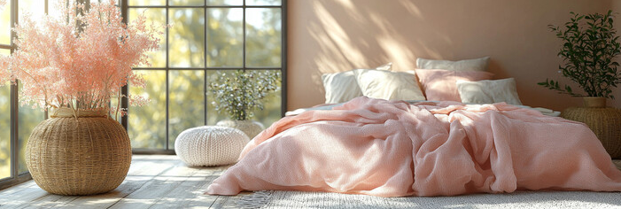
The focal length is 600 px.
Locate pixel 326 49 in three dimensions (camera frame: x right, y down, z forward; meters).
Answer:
(0.15, -0.54, 5.77)

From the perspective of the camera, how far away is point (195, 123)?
588cm

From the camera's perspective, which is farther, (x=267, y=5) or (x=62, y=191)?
(x=267, y=5)

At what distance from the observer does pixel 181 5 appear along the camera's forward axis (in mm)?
5776

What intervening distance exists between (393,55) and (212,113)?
1852mm

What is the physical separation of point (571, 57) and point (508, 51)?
1.99 feet

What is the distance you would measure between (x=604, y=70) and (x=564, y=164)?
261cm

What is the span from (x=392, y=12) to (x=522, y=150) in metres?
2.66

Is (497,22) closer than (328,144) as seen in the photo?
No

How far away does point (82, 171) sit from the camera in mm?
3237

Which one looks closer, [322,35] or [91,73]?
[91,73]

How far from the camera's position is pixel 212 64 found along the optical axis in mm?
5812

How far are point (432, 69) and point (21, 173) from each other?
11.3ft

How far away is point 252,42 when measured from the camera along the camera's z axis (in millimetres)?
5796

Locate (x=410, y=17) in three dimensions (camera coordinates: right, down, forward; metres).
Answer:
(0.96, -0.84, 5.72)

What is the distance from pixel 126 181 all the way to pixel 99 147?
2.26 feet

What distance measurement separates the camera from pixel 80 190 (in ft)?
10.7

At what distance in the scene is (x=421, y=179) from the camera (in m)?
3.21

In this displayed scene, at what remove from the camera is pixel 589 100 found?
5236 millimetres

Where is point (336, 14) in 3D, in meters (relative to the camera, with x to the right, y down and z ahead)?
(0.25, -0.87, 5.75)

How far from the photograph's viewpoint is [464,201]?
3.07 m
